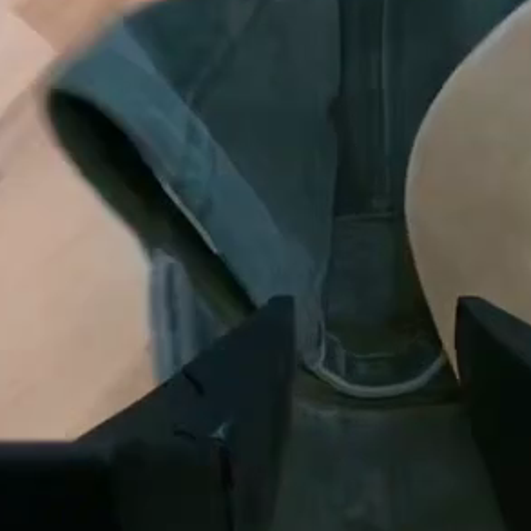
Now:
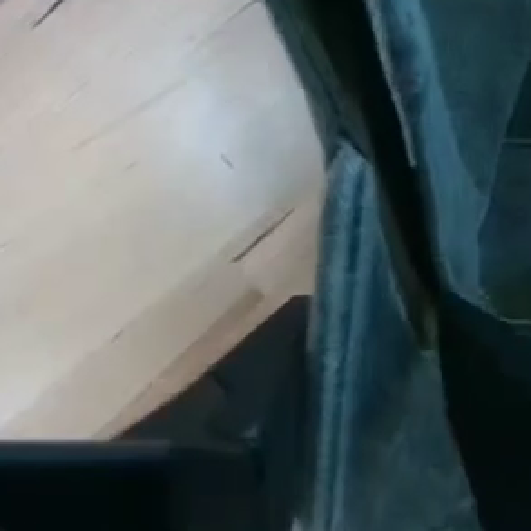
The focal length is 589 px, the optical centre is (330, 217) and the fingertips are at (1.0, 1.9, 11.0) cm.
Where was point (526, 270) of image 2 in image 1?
[378, 315]
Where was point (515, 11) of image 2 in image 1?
[316, 128]
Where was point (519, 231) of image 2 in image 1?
[368, 286]
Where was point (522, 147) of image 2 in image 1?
[354, 222]
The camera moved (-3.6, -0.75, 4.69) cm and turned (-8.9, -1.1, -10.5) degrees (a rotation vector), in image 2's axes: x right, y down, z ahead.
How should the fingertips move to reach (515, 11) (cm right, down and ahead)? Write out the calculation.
Match in image 1: (316, 128)
Lens distortion: small
Corrected for the turn = (316, 128) rotated by (8.9, 1.1, 10.5) degrees = (353, 32)
Parallax in x = 353 - 515 = -162 px
Pixels from centre = 353 - 330 = 23 px
Depth = (focal length * move right - pixels from centre * move ahead) / parallax = (589 * (-3.6) - 23 * 4.69) / (-162) = (-2120.4 - 107.87) / (-162) = -2228.27 / (-162) = 13.8 cm
Right of the camera = (x - centre x) * depth / focal length = (515 - 330) * 13.8 / 589 = 4.3 cm
Down from the camera = (y - centre y) * depth / focal length = (11 - 217) * 13.8 / 589 = -4.8 cm
From the fingertips = (right, down, depth) - fingertips = (4.3, -4.8, 13.8) - (1.0, 1.9, 11.0) = (3.3, -6.7, 2.8) cm
Would closing now pinch that exact spot? no
